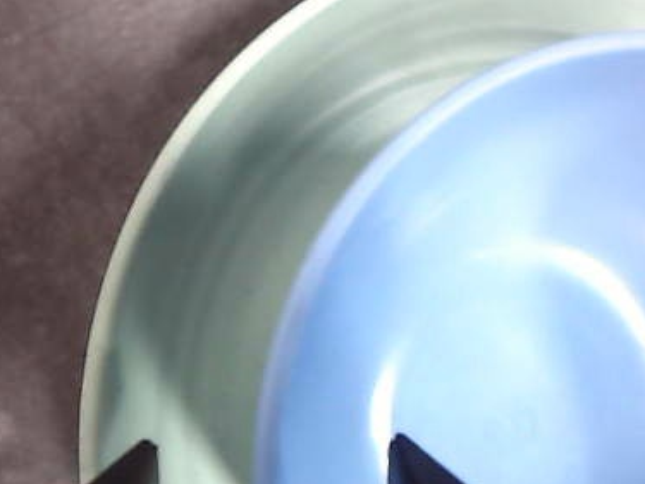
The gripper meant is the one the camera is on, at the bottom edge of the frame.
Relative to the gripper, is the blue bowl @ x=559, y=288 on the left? nope
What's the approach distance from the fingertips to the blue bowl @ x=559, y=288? 55 mm
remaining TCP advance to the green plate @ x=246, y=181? 46 mm
